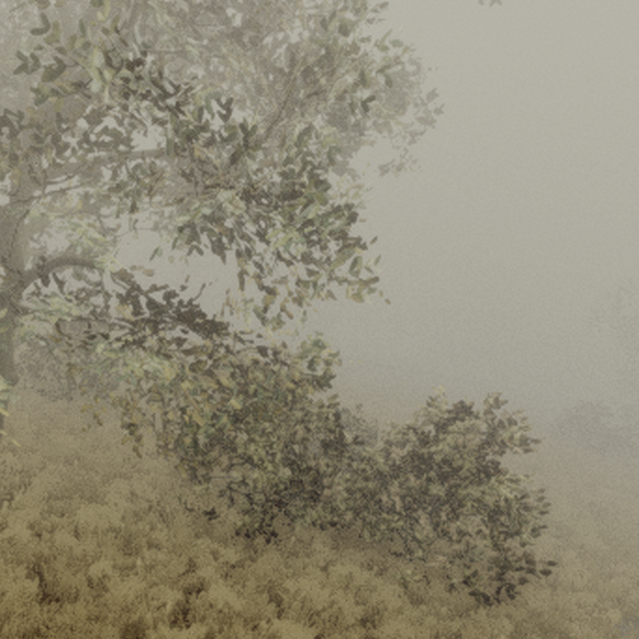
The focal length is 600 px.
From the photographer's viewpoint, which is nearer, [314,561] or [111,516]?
[111,516]

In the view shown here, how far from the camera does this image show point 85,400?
1689cm

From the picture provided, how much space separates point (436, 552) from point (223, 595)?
558cm

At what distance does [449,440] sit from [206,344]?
4729 millimetres

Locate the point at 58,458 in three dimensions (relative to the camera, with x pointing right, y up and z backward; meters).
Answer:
(-5.61, -3.00, -12.01)

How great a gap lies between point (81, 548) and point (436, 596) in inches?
247

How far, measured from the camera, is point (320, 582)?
1006 centimetres

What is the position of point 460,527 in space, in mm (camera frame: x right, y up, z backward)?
(2451, -3841, -11698)

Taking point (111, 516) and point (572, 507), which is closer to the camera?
point (111, 516)

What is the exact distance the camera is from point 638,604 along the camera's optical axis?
13638mm

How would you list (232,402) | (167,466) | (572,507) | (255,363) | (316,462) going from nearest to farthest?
(232,402) → (255,363) → (316,462) → (167,466) → (572,507)

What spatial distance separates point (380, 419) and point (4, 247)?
20.9 meters

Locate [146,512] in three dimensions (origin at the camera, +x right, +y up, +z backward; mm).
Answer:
(-3400, -3769, -11196)

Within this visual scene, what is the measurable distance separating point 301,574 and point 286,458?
6.42ft

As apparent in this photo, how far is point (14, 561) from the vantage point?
7.61 meters

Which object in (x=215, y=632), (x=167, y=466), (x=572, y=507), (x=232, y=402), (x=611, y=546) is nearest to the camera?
(x=215, y=632)

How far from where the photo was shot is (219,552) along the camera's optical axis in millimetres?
10142

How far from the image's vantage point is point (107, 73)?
18.1 ft

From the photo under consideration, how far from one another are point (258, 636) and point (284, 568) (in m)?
2.19

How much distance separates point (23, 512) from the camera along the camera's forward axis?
8.80 metres
